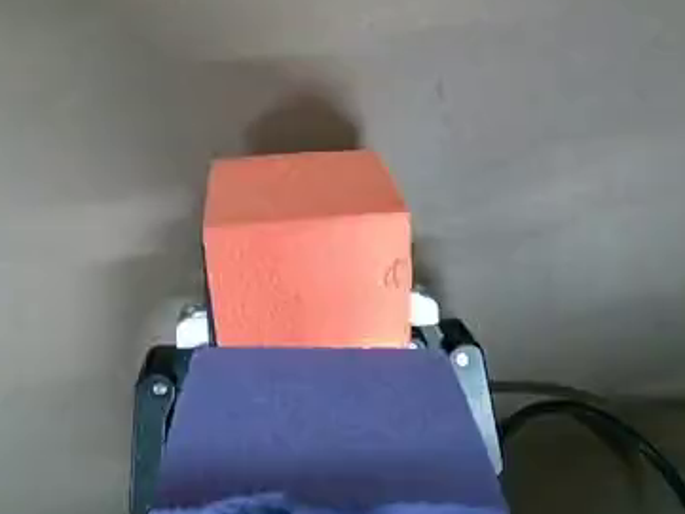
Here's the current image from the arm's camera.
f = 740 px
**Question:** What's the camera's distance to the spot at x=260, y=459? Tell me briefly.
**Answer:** The spot at x=260, y=459 sits about 0.129m away.

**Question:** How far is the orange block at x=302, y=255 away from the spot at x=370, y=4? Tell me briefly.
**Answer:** It comes to 0.112m.

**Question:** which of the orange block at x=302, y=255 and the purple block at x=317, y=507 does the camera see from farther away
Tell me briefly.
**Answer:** Farther: the orange block

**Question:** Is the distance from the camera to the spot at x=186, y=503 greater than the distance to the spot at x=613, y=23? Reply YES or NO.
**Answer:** NO

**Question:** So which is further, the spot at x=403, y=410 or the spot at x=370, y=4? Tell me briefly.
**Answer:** Looks like the spot at x=370, y=4.

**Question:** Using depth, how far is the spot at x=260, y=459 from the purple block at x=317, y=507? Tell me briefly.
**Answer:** Roughly 0.015m.

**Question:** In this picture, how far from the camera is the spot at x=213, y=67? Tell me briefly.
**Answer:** Estimated at 0.265m.

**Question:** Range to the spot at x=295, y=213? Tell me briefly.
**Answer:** About 0.200m.

